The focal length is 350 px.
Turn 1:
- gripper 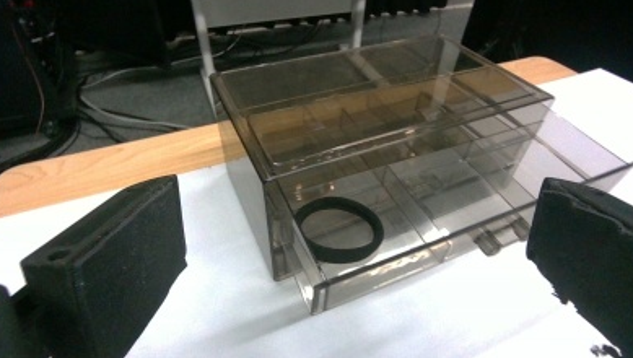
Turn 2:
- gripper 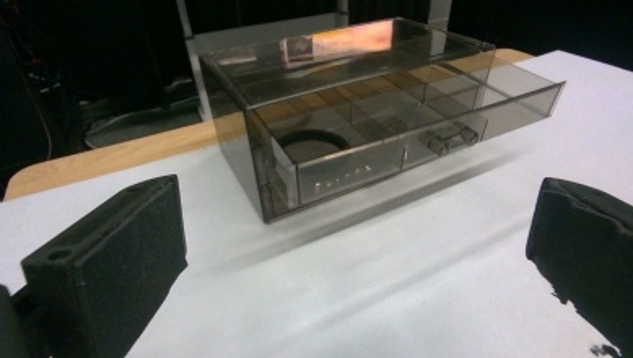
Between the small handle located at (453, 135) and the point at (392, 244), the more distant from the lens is the point at (392, 244).
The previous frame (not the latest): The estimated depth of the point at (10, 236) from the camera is 0.289 m.
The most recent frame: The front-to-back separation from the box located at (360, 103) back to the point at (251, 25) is 1.385 m.
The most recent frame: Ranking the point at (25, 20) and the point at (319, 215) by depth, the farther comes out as the point at (25, 20).
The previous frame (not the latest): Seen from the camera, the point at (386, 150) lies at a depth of 0.227 m.
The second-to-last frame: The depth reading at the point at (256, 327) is 0.242 m.
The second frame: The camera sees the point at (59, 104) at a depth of 1.475 m.
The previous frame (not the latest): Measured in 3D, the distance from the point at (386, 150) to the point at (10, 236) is 0.306 m.
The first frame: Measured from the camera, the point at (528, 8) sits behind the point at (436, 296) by 0.861 m.
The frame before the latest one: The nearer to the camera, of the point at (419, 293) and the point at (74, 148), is the point at (419, 293).
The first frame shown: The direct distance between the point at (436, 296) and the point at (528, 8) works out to 1.229 m.
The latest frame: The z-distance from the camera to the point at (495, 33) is 1.219 m.
